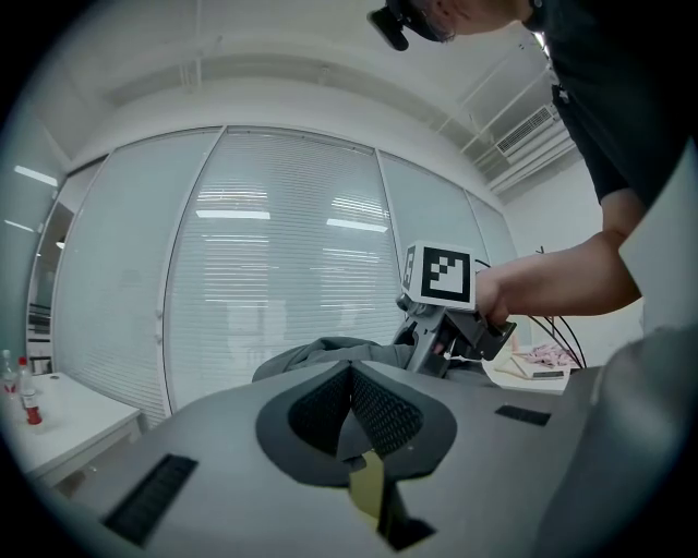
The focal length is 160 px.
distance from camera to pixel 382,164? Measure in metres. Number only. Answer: 1.005
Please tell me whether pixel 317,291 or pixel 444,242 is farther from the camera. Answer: pixel 444,242
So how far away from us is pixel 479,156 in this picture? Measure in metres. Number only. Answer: 1.736
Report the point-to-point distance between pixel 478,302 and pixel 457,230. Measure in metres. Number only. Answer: 1.274
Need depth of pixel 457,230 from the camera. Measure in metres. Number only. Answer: 1.142
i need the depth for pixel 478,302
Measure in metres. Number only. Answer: 0.164
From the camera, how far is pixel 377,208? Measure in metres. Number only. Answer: 0.899
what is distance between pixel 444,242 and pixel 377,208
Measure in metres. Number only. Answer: 0.534
